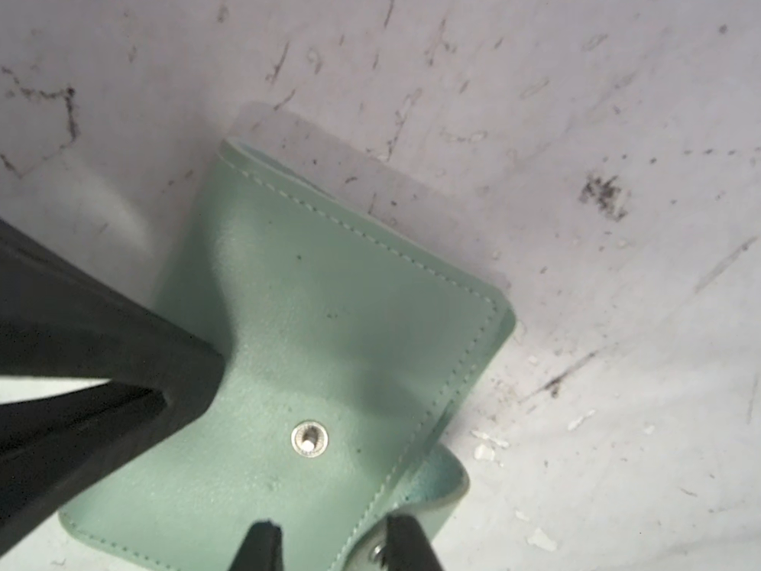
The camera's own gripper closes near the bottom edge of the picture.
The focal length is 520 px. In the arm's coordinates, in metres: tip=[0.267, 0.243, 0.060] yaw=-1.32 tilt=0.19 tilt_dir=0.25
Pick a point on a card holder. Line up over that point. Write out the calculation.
Card holder: at (321, 317)
Spot straight below the gripper: (332, 431)
Offset right in the image ~ -0.003 m
Offset up in the image ~ 0.029 m
Image right, in the arm's axes = (cos(yaw), sin(yaw)) = (cos(-1.32), sin(-1.32)) = (0.248, -0.969)
Image up, in the arm's axes = (-sin(yaw), cos(yaw)) = (0.969, 0.248)
Move = offset right * image right + offset up * image up = -0.003 * (0.248, -0.969) + 0.029 * (0.969, 0.248) = (0.027, 0.010) m
New position = tip + move = (0.267, 0.243) + (0.027, 0.010) = (0.294, 0.253) m
Length of the move = sqrt(0.027**2 + 0.010**2) = 0.029 m
Already lined up (within 0.02 m)? 0.029 >= 0.02, so no
